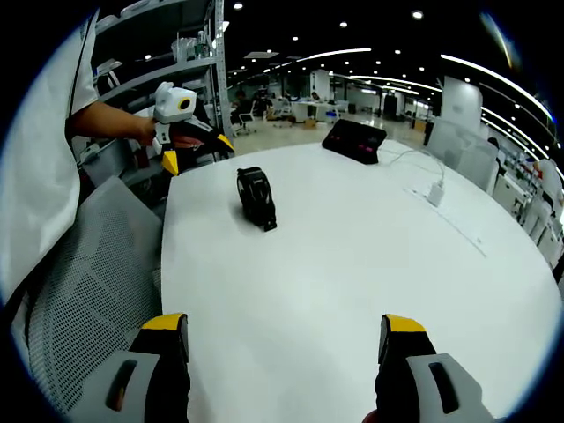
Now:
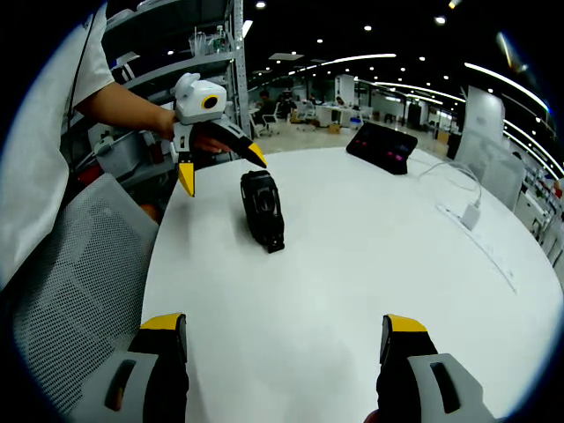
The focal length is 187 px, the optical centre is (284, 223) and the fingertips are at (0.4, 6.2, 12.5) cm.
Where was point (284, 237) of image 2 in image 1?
[276, 218]
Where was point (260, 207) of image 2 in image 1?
[256, 195]
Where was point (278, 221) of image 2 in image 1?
[270, 206]
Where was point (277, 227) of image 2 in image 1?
[269, 211]
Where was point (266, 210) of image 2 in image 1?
[261, 197]
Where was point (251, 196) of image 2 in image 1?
[248, 187]
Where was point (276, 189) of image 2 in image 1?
[267, 181]
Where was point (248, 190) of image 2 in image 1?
[244, 182]
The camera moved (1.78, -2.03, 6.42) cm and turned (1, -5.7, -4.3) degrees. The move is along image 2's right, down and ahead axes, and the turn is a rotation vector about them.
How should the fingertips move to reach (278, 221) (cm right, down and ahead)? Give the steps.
Match in image 1: (270, 206)
Lens distortion: too large to triangulate
Estimated depth ~ 25.0 cm
Right of the camera = (x - centre x) * depth / focal length = (278 - 284) * 25.0 / 187 = -0.8 cm
Down from the camera = (y - centre y) * depth / focal length = (221 - 223) * 25.0 / 187 = -0.3 cm
Offset = (right, down, depth) - fingertips = (-0.8, -0.3, 25.0) - (0.4, 6.2, 12.5) = (-1.2, -6.5, 12.5) cm
Between the fingers? no
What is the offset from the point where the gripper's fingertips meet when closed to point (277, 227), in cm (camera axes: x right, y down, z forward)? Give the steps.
Match in image 1: (269, 211)
Lens distortion: small
Without the rotation = (269, 211) rotated by (-1, 5.7, 4.3) degrees = (288, 214)
Disparity in y = 214 - 227 = -13 px
Pixels from centre = 214 - 223 = -9 px
Depth = (focal length * move down - pixels from centre * move ahead) / disparity = (187 * (-2.03) - (-9) * 6.42) / (-13) = (-379.61 - (-57.78)) / (-13) = -321.83 / (-13) = 24.8 cm
Right of the camera = (x - centre x) * depth / focal length = (277 - 284) * 24.8 / 187 = -0.9 cm
Down from the camera = (y - centre y) * depth / focal length = (227 - 223) * 24.8 / 187 = 0.5 cm
Offset = (right, down, depth) - fingertips = (-0.9, 0.5, 24.8) - (0.4, 6.2, 12.5) = (-1.3, -5.7, 12.3) cm
Between the fingers? no
